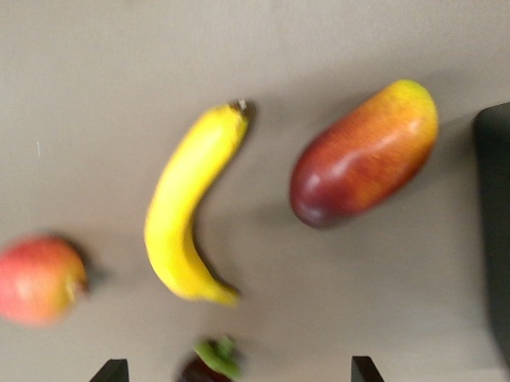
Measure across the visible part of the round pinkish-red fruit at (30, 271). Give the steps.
Actual size ≈ 7.9 cm
Opposite edges: (14, 243), (57, 320)
Size in the image = √((57 - 14)² + (320 - 243)²) = 88 px
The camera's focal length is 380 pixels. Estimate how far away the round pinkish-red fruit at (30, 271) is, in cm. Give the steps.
Distance = focal length × actual size / size in the image = 380 × 7.9 / 88 = 34.1 cm
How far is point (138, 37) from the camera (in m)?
0.276
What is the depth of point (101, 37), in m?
0.279
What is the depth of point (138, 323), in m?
0.408
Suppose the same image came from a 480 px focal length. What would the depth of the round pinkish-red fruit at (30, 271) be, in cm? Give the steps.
Distance = focal length × actual size / size in the image = 480 × 7.9 / 88 = 43.1 cm
